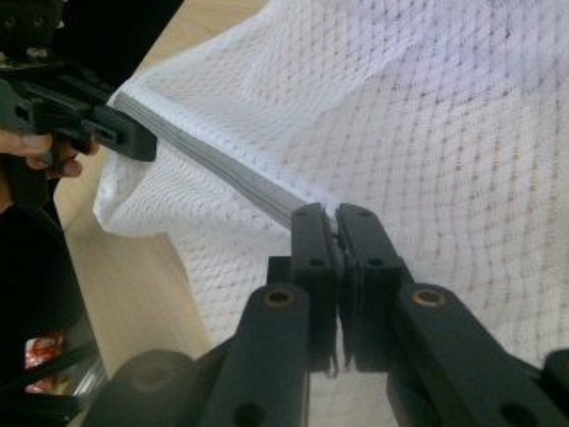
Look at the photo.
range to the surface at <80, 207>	42.7 cm.
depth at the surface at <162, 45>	48.8 cm.
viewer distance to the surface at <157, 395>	5.1 cm.
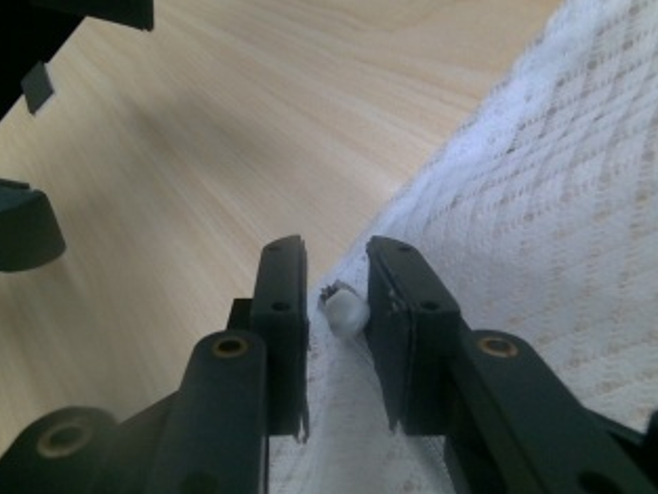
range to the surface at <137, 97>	23.4 cm.
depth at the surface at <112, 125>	23.5 cm.
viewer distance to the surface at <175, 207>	18.7 cm.
